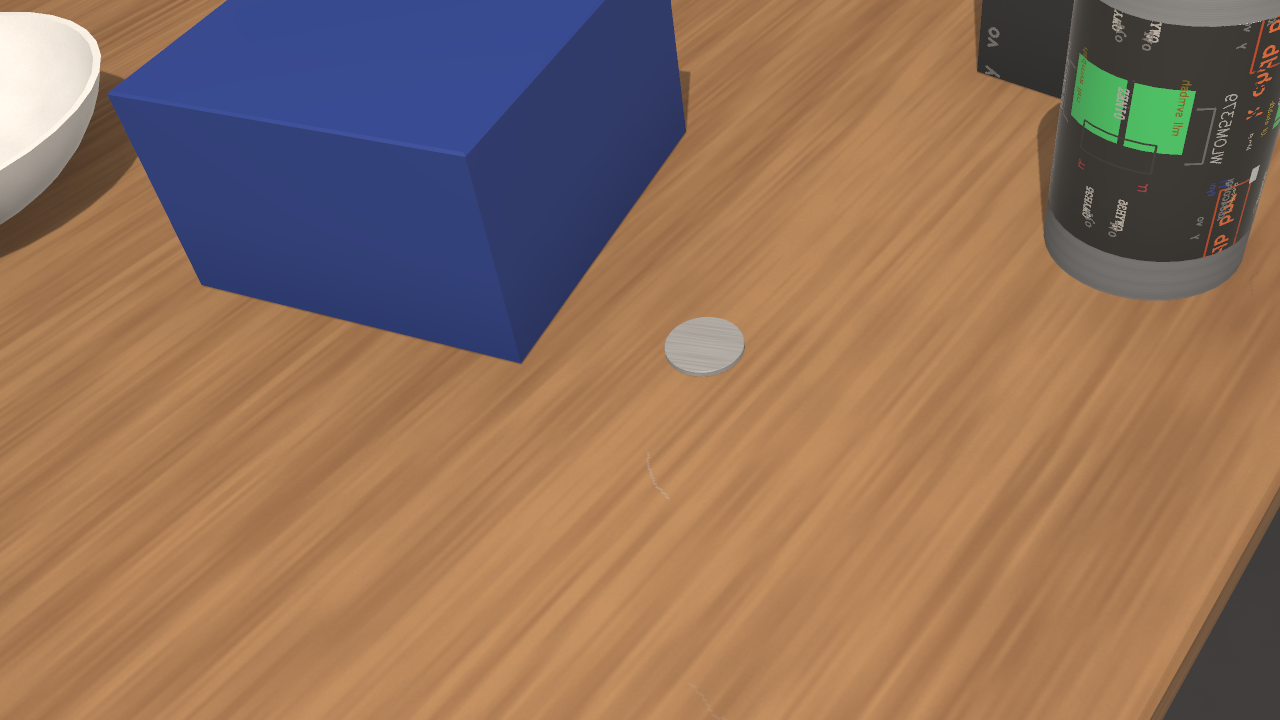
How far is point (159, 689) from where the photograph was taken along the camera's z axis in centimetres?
30.7

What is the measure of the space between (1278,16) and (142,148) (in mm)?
325

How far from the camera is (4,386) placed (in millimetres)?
399

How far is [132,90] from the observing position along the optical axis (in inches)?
14.52

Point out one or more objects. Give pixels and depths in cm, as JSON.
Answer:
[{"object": "coin", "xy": [704, 346], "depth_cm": 36.8}]

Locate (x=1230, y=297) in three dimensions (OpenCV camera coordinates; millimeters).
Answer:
(174, -18, 358)

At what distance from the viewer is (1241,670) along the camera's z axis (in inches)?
39.30

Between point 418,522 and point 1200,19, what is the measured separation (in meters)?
0.24

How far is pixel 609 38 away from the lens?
0.38 m

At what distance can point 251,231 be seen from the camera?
388 mm

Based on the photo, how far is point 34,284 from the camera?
0.44 m

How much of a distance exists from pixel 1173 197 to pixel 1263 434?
0.224ft

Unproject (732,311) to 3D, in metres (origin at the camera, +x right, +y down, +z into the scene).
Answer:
(0.029, -0.015, 0.381)

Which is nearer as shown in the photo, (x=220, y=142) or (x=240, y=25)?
(x=220, y=142)

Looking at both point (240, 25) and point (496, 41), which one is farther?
point (240, 25)

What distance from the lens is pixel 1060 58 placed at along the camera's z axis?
430 mm

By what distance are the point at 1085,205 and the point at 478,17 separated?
0.624ft
